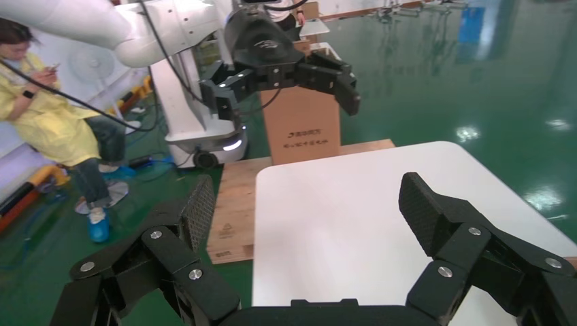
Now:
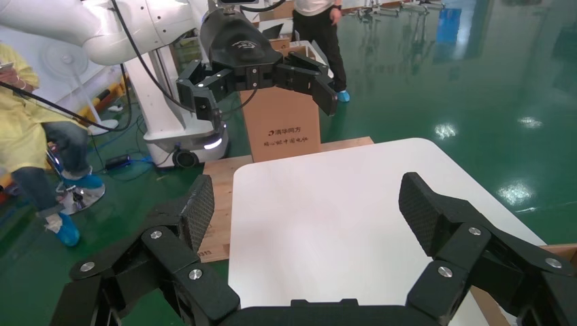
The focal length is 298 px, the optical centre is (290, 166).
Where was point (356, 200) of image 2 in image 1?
[378, 203]
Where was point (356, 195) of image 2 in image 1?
[378, 199]
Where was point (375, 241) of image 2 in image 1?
[398, 245]
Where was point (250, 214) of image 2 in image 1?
[271, 216]
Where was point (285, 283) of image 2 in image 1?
[303, 284]
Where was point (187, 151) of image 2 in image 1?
[207, 153]
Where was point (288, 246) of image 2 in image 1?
[310, 248]
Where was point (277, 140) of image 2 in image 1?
[296, 142]
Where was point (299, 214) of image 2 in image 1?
[320, 217]
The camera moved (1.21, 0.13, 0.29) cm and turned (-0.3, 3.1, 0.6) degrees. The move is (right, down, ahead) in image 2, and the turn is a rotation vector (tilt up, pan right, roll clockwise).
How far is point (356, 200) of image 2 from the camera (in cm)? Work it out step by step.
Same point in image 1: (378, 203)
Lens distortion: small
Without the rotation = (378, 203) rotated by (0.3, -3.1, -0.6) degrees = (361, 200)
Shift in x = 361 - 356 = 5 px, too small to triangulate
Depth ~ 64.3 cm
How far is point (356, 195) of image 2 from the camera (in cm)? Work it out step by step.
Same point in image 1: (378, 199)
Lens distortion: small
Without the rotation = (378, 199) rotated by (0.3, -3.1, -0.6) degrees = (361, 196)
Shift in x = 361 - 356 = 5 px, too small to triangulate
Depth ~ 65.3 cm
